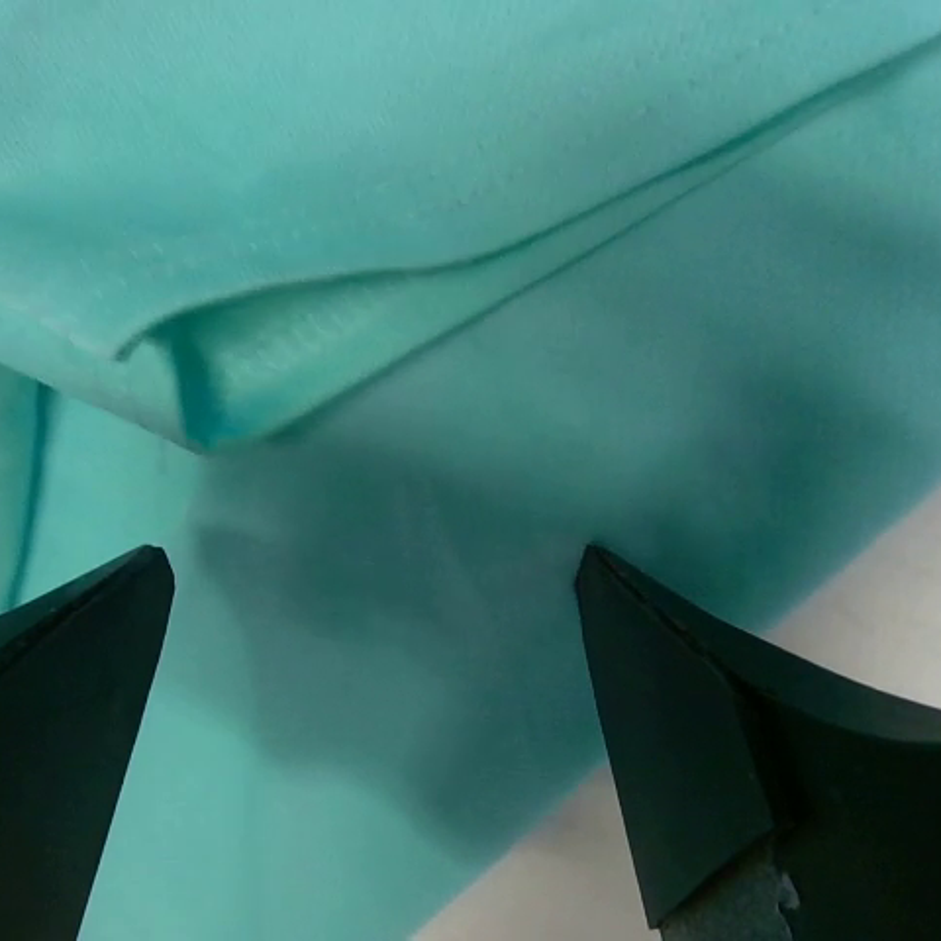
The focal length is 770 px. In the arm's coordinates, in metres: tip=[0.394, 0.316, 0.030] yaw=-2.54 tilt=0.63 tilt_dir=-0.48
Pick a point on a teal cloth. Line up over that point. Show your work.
Teal cloth: at (734, 230)
Where the gripper would land: (395, 542)
Error right in the image ≈ 0.057 m
Error up in the image ≈ 0.063 m
Image right, in the arm's axes = (cos(yaw), sin(yaw)) = (cos(-2.54), sin(-2.54)) = (-0.824, -0.566)
Image up, in the arm's axes = (-sin(yaw), cos(yaw)) = (0.566, -0.824)
Move = error right × image right + error up × image up = 0.057 × (-0.824, -0.566) + 0.063 × (0.566, -0.824) = (-0.011, -0.084) m
Target = tip + move = (0.394, 0.316) + (-0.011, -0.084) = (0.383, 0.232) m
Length of the move = √((-0.011)² + (-0.084)²) = 0.085 m
Lined up before moving (within 0.02 m)? 0.085 ≥ 0.02, so no
